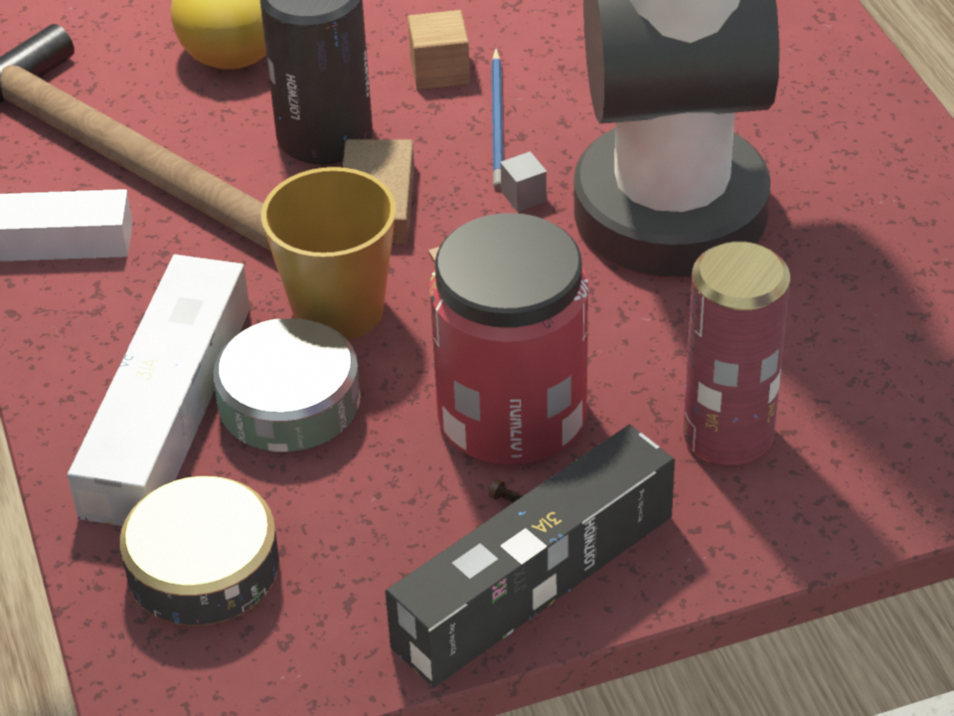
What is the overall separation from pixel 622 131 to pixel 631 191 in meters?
0.04

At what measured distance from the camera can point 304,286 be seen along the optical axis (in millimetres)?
1301

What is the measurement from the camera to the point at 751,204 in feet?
4.48

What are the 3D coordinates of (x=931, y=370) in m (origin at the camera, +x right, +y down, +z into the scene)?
(0.274, 0.007, 1.307)

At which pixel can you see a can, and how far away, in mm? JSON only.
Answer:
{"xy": [734, 352], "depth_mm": 1186}

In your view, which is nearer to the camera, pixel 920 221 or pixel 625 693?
pixel 920 221

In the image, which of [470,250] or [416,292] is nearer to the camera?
[470,250]

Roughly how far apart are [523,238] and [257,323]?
0.717 feet

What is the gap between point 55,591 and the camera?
47.44 inches

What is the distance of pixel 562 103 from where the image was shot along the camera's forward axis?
4.915 feet

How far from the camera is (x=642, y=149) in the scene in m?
1.34

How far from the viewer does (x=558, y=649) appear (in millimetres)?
1167

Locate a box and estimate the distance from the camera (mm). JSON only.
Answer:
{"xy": [159, 389], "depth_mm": 1259}

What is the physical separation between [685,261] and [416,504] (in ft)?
0.81

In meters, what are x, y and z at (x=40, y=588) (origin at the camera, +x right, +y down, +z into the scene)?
(-0.444, 0.234, 2.203)

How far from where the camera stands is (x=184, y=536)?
1184 millimetres

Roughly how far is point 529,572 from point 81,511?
0.27 meters

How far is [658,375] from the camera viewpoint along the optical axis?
4.299 ft

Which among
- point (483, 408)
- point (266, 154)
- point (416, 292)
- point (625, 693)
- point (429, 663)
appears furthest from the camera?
point (625, 693)
